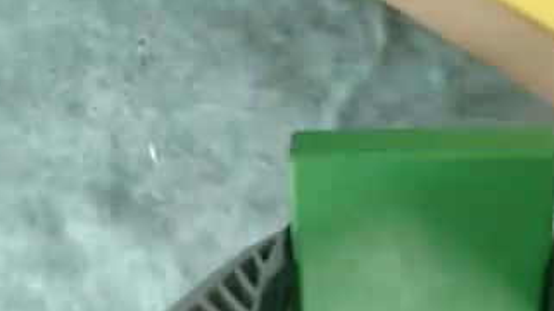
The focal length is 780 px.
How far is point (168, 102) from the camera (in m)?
0.145
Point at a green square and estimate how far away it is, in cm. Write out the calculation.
Location: (420, 227)
Edge pixels: (295, 248), (549, 248)
Span in the image = 549 - 295 = 254 px
True span ≈ 3.7 cm
Depth = focal length × true span / span in the image = 780 × 3.7 / 254 = 11.4 cm
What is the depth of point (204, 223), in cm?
16.0
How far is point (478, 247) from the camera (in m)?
0.116
